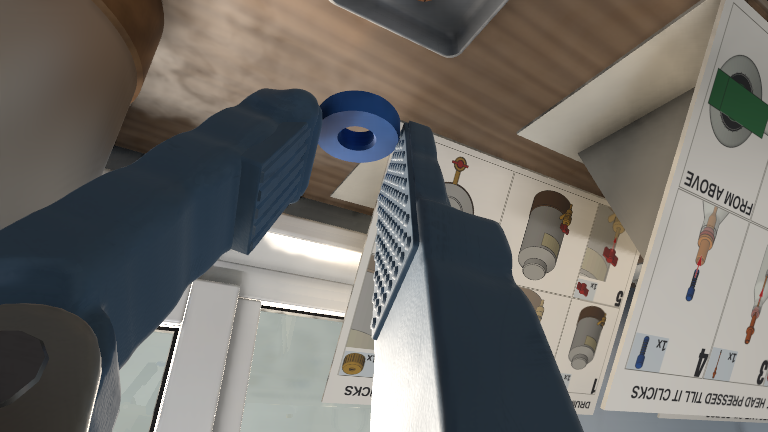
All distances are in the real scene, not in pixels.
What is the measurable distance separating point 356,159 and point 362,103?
0.026 m

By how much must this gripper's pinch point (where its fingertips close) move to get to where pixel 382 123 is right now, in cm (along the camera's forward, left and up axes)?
(-1.9, 0.2, 0.9)

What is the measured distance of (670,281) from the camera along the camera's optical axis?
290 millimetres

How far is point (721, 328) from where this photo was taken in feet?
1.068

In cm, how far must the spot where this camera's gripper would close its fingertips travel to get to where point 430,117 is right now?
28.4

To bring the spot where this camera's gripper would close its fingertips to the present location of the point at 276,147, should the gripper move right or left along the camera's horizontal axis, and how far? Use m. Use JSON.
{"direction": "left", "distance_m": 0.028}

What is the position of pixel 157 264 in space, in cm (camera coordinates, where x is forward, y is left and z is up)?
(7.0, 3.9, -0.8)

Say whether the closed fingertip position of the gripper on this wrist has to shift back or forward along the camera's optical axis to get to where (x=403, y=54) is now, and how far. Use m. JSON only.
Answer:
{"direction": "forward", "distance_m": 0.197}

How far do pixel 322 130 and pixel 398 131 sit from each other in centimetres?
2.4

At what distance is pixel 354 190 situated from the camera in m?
0.548

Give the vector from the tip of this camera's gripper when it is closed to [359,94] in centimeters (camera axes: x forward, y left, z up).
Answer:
(-2.1, 0.9, 1.7)

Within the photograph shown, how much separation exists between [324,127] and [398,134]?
2.4 cm

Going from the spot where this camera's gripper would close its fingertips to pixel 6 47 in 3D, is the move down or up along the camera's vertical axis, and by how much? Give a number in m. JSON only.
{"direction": "up", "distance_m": 0.061}

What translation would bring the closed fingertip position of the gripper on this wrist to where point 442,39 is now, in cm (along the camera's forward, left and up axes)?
(17.0, -4.4, 11.7)

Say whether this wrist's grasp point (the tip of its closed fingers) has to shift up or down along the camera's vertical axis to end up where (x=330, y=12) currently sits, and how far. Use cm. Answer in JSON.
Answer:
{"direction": "up", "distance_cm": 13.5}

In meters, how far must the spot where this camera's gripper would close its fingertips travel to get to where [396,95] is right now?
0.260

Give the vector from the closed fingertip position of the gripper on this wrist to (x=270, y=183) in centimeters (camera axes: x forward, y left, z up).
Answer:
(-4.6, 2.9, -1.2)

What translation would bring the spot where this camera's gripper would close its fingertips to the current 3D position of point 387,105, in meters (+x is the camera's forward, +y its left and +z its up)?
(-0.018, 0.001, 0.014)

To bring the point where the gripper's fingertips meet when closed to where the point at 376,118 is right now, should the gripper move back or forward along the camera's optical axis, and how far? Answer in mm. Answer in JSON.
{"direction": "back", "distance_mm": 21}

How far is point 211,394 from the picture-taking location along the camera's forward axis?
502 millimetres
